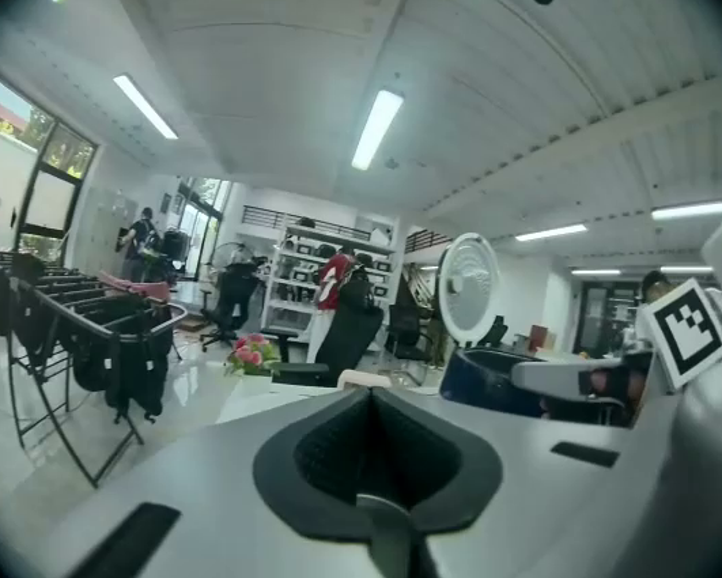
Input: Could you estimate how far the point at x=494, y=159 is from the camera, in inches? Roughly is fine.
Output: 78 in
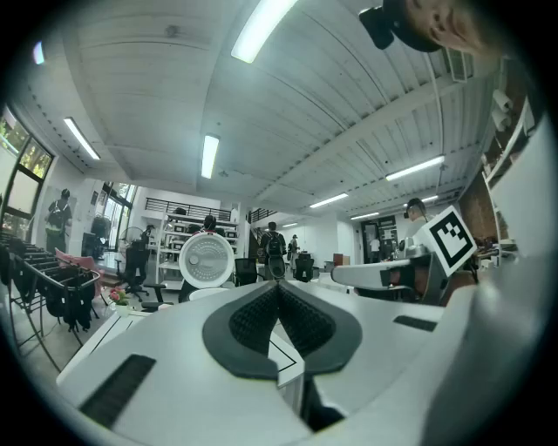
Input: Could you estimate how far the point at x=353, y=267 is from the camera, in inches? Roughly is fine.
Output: 5 in
